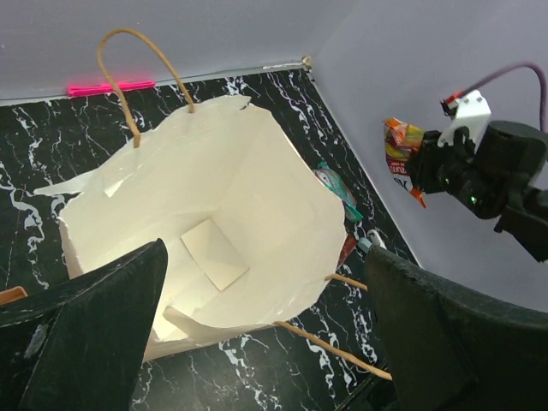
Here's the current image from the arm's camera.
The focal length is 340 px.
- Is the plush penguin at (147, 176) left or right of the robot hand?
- No plush penguin visible
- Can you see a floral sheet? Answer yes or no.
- No
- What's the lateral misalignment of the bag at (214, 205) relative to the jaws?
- 9.0 cm to the left
